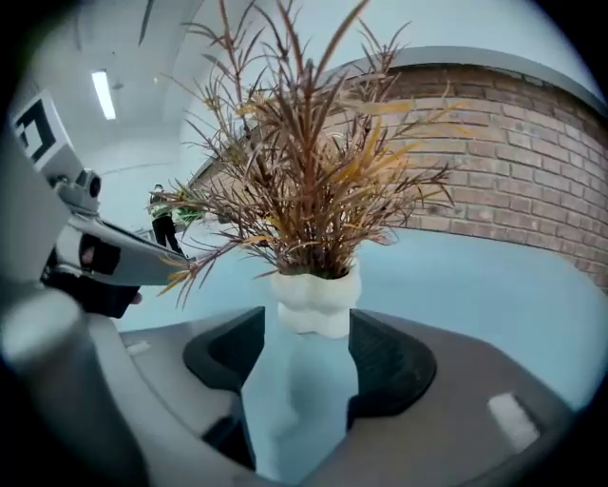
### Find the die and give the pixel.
There isn't a die in this view.

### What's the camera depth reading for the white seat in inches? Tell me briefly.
This photo doesn't show any white seat.

